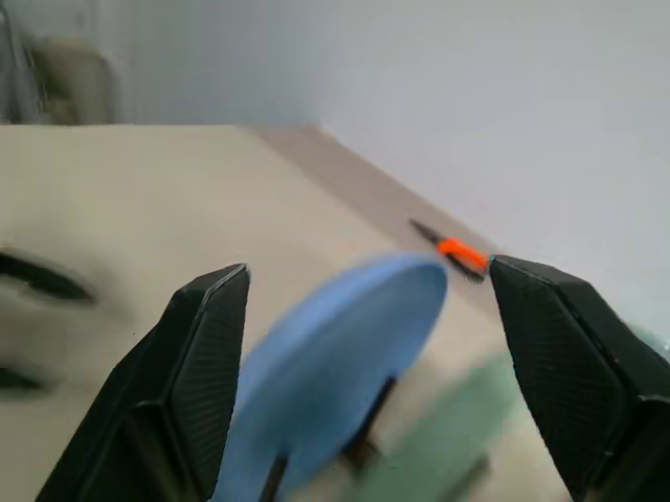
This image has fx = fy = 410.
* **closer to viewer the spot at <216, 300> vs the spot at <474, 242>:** The spot at <216, 300>.
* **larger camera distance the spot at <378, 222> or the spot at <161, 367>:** The spot at <378, 222>.
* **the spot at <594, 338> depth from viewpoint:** 6.4 cm.
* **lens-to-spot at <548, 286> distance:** 7.4 cm.
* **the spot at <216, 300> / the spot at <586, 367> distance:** 6.3 cm.
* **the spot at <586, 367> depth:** 6.4 cm.
